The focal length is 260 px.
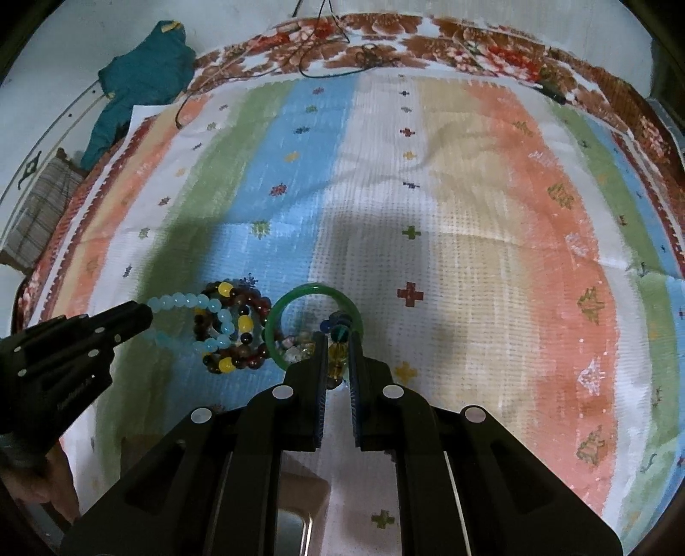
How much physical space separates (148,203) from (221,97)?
1.019 feet

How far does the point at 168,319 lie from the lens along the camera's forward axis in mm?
220

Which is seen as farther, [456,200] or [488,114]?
[488,114]

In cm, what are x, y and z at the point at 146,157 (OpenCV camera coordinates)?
(-40.4, -25.2, 38.7)

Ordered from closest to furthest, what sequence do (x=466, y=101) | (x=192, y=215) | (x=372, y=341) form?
(x=372, y=341) < (x=192, y=215) < (x=466, y=101)

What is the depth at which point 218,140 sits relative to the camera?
34.5cm

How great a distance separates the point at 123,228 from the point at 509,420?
518mm

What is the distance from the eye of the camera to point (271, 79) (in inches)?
17.12

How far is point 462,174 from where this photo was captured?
0.244 metres

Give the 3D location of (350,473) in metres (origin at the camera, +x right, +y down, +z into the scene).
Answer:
(0.006, 0.136, 0.148)

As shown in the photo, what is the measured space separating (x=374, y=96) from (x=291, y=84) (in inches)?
7.30

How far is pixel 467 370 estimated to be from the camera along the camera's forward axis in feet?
0.550

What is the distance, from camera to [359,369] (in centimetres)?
9.1

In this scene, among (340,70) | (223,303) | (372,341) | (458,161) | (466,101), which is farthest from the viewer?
(340,70)

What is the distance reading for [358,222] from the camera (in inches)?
9.17

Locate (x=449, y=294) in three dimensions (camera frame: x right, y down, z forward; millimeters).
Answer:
(84, 11, 194)

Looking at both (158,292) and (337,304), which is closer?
(337,304)

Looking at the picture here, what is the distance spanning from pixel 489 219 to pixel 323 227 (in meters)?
0.157

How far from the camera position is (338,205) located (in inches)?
9.68

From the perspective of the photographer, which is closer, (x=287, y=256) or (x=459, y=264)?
(x=459, y=264)

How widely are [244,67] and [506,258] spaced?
738 millimetres

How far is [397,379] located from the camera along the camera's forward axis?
0.564 feet

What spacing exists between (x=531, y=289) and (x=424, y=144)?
0.203 metres
